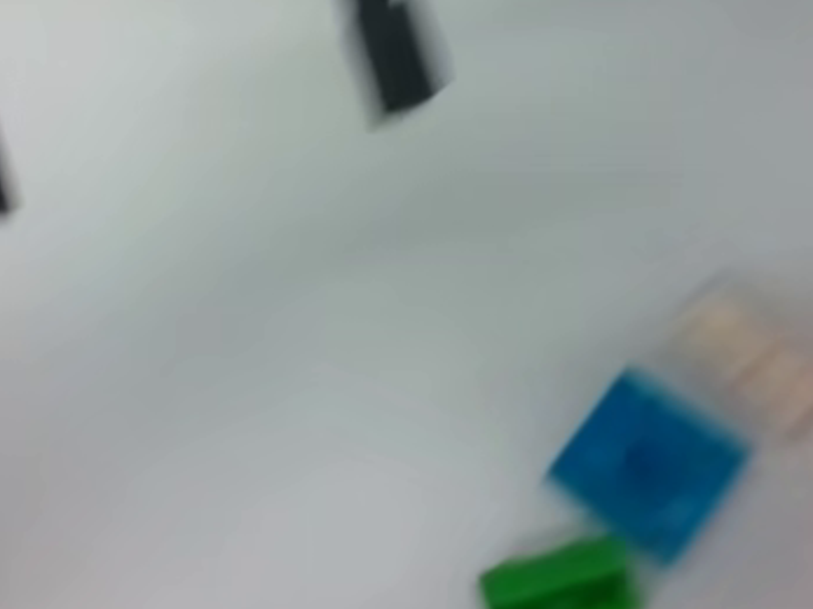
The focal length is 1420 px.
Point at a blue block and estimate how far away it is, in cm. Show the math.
Pixel: (650, 464)
Opposite edges: (589, 419), (713, 511)
Apparent size = √((713 - 589)² + (511 - 419)²) = 154 px
Actual size ≈ 3.2 cm
Depth = focal length × actual size / apparent size = 1420 × 3.2 / 154 = 29.5 cm
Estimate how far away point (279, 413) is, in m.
0.343
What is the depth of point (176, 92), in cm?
38.9
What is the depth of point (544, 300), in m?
0.341
